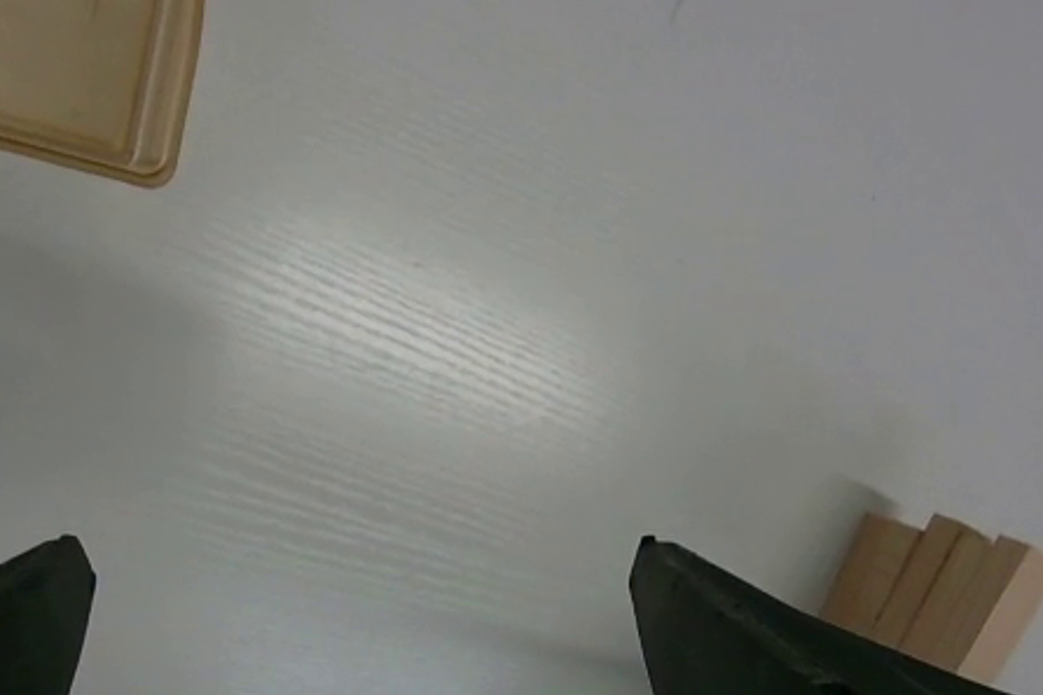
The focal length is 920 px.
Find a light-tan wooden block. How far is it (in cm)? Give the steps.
Location: (885, 541)
Endpoints: (842, 561), (893, 584)
Size in the image = sqrt((893 - 842)^2 + (584 - 561)^2) = 56 px
Real size: about 2.4 cm
Distance from the camera = focal length * real size / size in the image = 920 * 2.4 / 56 = 39.4 cm
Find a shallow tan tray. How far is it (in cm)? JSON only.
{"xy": [10, 15], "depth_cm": 25.6}
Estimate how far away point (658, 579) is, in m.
0.133
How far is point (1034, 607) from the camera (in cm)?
37.2
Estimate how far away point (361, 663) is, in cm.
34.8
